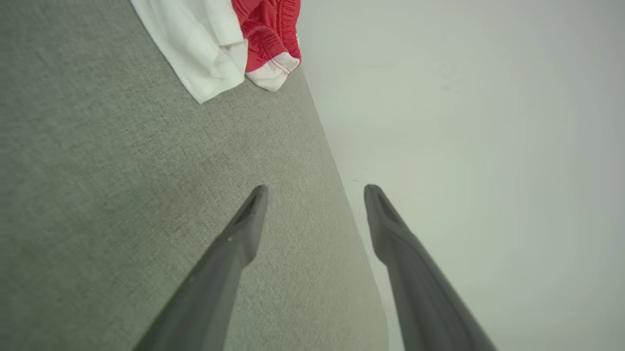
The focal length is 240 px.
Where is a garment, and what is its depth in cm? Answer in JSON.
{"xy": [192, 26], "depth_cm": 12.9}
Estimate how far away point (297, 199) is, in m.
0.254
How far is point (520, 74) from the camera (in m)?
0.462
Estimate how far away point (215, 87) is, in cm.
15.4
